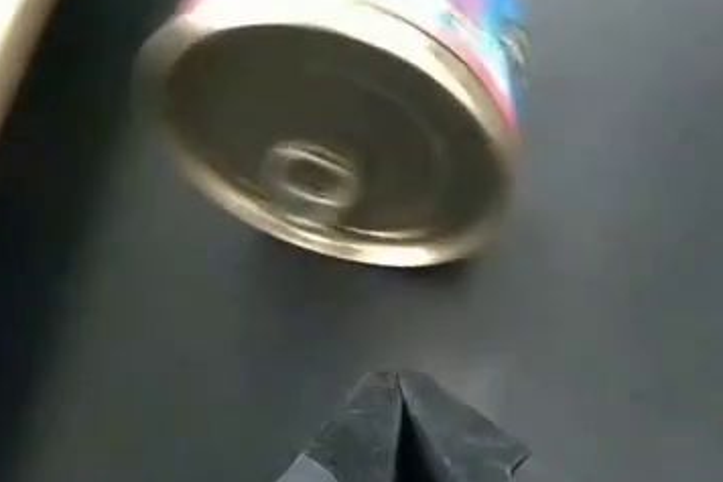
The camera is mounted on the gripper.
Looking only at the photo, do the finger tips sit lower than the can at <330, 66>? Yes.
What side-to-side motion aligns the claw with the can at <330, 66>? Left: 1.2cm.
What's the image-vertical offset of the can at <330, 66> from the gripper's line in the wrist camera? Up: 5.2cm.
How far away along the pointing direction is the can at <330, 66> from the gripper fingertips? Approximately 3.6cm.
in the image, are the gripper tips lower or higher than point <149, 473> Higher.
